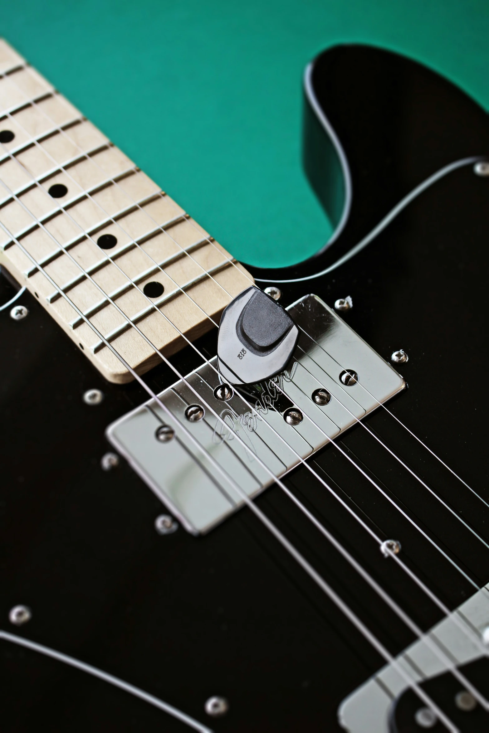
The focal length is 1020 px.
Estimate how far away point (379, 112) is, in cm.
37.6
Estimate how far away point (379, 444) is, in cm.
28.9
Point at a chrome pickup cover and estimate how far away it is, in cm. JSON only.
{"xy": [256, 423], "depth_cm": 28.8}
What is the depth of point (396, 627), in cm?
26.1
